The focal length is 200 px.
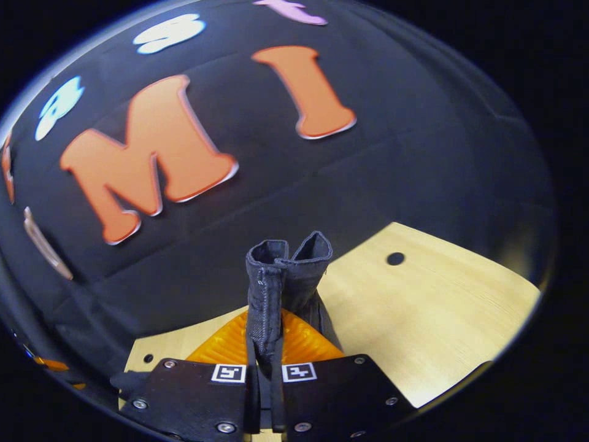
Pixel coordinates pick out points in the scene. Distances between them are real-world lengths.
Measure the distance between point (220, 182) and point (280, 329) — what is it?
0.37m

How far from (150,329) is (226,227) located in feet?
1.85

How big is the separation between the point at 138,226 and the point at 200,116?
0.32 meters

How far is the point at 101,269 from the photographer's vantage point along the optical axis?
337 millimetres

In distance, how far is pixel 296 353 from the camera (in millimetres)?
81

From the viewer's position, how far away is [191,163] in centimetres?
35.3

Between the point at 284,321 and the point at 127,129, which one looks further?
the point at 127,129

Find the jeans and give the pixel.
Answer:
(283, 277)

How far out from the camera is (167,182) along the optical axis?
34.4cm

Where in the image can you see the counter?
[437, 319]

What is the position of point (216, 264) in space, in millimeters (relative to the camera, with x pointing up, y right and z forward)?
(-133, -204, 479)

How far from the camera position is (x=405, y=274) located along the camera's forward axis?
44.8 cm

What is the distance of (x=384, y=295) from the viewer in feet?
1.36

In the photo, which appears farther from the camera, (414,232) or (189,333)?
(414,232)

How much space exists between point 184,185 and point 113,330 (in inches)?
28.46

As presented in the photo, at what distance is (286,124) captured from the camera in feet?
1.34

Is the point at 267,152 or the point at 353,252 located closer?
the point at 267,152

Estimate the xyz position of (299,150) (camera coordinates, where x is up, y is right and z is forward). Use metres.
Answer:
(0.191, 0.016, 0.448)

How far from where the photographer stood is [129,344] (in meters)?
0.43
